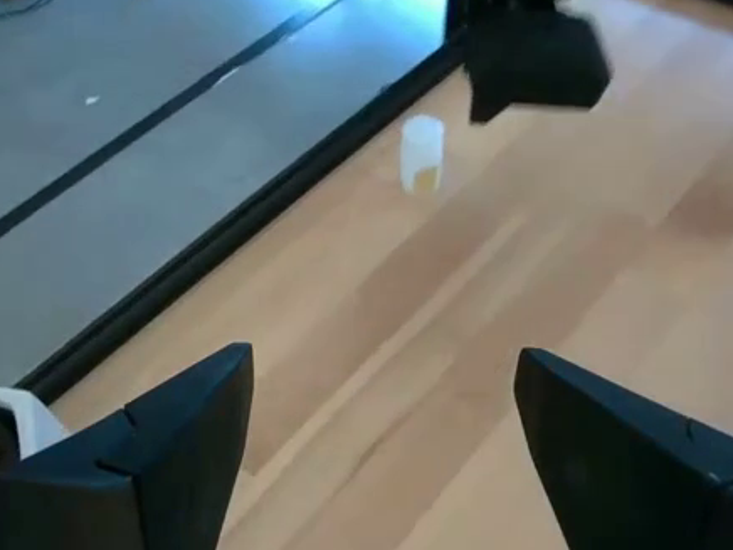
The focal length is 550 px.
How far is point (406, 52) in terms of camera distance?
1.951 metres

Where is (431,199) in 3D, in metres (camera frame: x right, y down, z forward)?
(0.054, -0.064, 0.466)

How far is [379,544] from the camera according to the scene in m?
0.323

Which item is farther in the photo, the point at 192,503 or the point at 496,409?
the point at 496,409

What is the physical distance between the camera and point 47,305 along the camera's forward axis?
141.1cm

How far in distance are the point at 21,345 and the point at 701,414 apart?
4.865 feet

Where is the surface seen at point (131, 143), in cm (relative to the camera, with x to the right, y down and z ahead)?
(-77.6, -43.4, 175.8)

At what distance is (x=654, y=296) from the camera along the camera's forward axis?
15.94 inches

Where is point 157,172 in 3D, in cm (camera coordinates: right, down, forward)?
(-65.8, -32.2, 167.5)

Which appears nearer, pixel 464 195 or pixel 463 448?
pixel 463 448

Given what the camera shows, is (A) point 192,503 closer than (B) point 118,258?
Yes

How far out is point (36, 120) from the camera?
185.1 cm

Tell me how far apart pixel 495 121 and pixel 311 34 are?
5.719 ft

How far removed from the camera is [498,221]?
0.450 m

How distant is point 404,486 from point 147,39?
2237 mm

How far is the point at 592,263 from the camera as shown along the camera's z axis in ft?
1.391

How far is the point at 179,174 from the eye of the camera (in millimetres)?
1665

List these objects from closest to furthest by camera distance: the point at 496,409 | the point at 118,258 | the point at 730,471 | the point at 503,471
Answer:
1. the point at 730,471
2. the point at 503,471
3. the point at 496,409
4. the point at 118,258

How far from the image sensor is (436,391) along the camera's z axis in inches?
14.71

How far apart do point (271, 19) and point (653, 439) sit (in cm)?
233.1

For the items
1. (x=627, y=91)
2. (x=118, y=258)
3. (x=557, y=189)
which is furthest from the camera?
(x=118, y=258)

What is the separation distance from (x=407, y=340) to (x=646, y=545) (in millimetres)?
325

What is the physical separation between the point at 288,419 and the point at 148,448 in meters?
0.316
